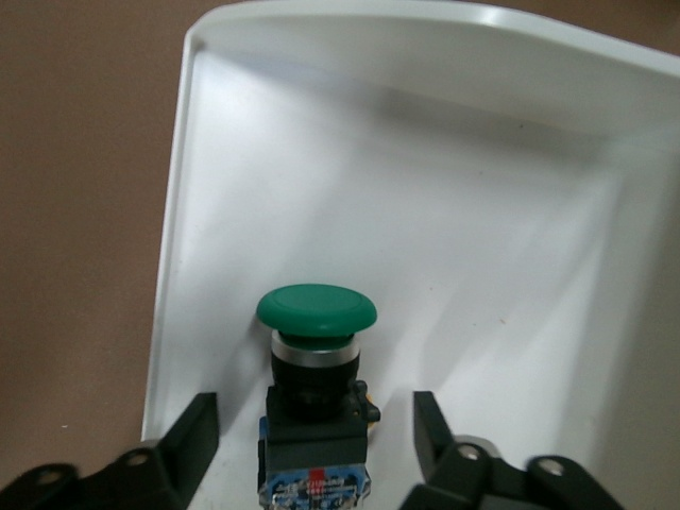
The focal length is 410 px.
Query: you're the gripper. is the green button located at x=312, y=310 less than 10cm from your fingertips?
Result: yes
